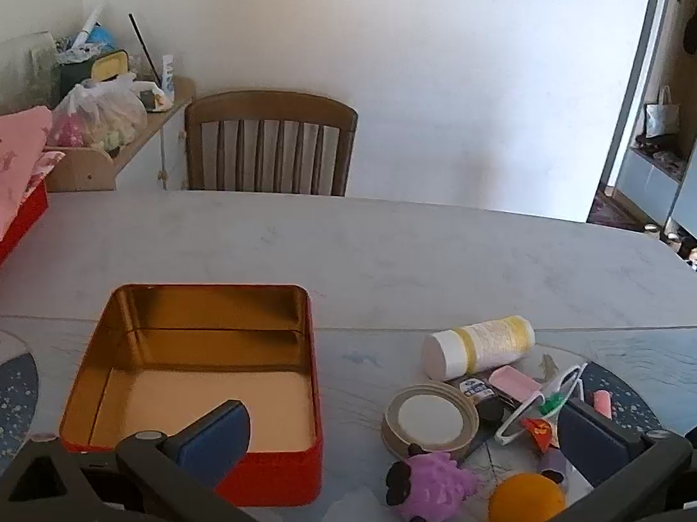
Can you estimate how wide the white-and-yellow bottle @ (478, 347) actually is (millimeters)? Roughly is fine.
Answer: 43 mm
Depth estimate for the orange ball @ (526, 504), please. Report lengths in millimeters. Roughly is fine.
Answer: 287 mm
Can u tell how long the white-and-yellow bottle @ (478, 347) is
Report lengths in millimeters. Roughly is fine.
Answer: 110 mm
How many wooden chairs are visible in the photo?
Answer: One wooden chair is visible.
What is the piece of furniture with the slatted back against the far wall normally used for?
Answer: It is normally used for sitting on.
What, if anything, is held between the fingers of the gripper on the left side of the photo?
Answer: Nothing appears to be held by the gripper on the left.
